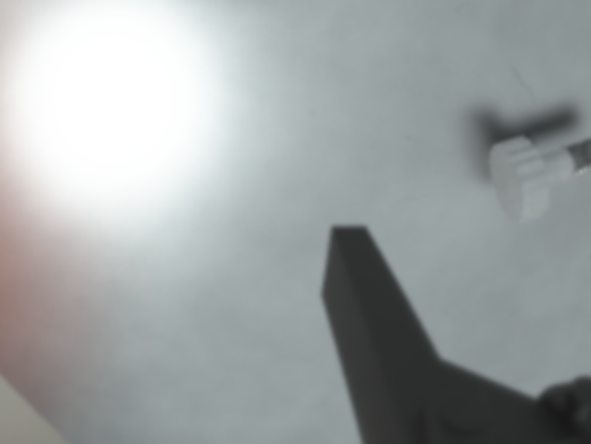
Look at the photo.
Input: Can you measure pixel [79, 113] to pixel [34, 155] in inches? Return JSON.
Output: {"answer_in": 0.9}
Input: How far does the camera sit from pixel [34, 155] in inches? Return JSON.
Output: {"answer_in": 7.7}
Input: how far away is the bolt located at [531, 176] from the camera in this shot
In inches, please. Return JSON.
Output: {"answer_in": 7.9}
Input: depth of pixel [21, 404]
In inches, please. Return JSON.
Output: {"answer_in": 54.2}
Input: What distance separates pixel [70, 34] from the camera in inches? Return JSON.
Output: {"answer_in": 6.9}
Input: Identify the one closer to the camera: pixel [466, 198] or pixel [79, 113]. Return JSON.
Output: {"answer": "pixel [79, 113]"}
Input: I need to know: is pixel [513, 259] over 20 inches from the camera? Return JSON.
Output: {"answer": false}
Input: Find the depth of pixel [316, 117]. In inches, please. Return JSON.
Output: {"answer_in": 8.1}
